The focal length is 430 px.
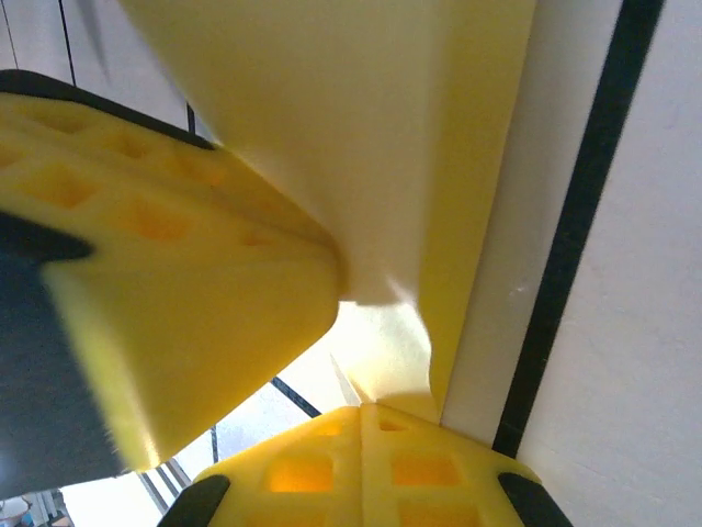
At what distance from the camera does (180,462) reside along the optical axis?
205 millimetres

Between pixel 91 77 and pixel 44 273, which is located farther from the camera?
pixel 91 77

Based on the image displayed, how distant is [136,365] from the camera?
52 millimetres

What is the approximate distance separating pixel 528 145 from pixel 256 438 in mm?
120

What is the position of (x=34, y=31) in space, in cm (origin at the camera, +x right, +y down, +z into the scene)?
(-14.5, -10.9, 19.7)

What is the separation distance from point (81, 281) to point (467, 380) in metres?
0.058

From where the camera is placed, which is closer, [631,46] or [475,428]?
[631,46]

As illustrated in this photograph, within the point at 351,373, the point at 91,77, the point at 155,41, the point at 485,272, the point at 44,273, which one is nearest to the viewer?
the point at 44,273

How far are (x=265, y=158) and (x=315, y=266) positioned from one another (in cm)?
3.5

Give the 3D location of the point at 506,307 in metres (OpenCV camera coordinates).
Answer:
(0.023, 0.006, 0.064)

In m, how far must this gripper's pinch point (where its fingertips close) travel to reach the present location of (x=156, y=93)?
0.109

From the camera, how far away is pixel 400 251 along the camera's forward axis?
7.4cm

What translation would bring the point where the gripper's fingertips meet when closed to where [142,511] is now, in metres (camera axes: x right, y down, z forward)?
(-0.141, 0.128, 0.193)

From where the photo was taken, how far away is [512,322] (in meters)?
0.064

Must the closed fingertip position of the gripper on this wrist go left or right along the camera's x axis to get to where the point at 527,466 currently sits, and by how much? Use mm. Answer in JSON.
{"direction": "right", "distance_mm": 26}

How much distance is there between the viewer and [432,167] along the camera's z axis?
6.6 cm

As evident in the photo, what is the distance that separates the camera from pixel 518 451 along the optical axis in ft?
0.225

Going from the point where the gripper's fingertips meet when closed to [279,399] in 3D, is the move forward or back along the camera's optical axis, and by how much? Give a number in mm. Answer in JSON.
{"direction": "forward", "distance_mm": 27}

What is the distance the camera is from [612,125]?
4.9 cm

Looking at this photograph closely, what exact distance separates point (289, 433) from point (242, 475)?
0.55 inches

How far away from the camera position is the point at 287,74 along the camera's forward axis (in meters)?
0.082

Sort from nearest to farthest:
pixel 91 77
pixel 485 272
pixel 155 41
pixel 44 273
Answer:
pixel 44 273 < pixel 485 272 < pixel 155 41 < pixel 91 77

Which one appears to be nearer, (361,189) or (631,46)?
(631,46)

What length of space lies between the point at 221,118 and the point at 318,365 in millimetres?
62

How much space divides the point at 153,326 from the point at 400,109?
47 mm

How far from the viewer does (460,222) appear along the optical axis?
2.57 inches

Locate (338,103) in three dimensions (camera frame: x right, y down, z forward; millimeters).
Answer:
(-2, -28, 75)
